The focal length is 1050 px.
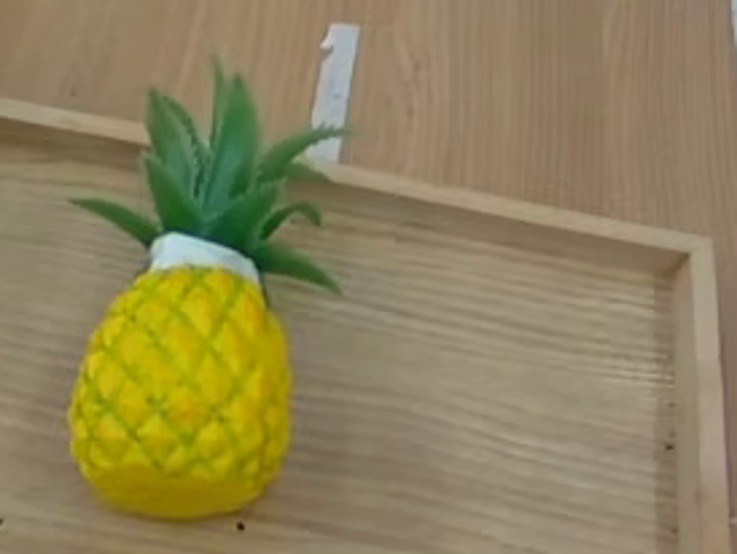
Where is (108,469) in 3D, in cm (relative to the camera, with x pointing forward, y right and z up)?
(24.9, -6.4, -4.7)

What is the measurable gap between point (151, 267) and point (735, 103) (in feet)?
0.848

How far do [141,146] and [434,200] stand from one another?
3.83 inches

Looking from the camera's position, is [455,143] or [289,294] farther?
[455,143]

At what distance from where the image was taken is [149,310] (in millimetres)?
260

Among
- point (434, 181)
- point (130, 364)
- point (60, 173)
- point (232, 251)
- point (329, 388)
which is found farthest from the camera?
point (434, 181)

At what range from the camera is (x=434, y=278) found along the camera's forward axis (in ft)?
1.143

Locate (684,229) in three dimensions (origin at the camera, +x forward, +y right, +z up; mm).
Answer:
(391, 111, 16)

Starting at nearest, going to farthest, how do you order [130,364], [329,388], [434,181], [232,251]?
[130,364]
[232,251]
[329,388]
[434,181]

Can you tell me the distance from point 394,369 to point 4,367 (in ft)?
0.392

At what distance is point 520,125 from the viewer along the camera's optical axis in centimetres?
40.7

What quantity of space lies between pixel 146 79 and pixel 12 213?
83mm

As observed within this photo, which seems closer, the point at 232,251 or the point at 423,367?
the point at 232,251

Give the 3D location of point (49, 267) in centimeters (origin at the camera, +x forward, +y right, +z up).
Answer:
(32.5, -10.2, 0.3)

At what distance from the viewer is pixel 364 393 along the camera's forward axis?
32.0cm

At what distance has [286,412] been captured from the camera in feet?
0.868

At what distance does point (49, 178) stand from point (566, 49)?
0.695 feet

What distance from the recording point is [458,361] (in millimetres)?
333

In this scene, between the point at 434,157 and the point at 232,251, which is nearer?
the point at 232,251

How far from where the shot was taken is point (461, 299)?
1.134 feet

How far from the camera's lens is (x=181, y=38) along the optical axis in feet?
1.322

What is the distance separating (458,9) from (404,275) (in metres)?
0.142

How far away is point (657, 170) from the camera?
15.96 inches
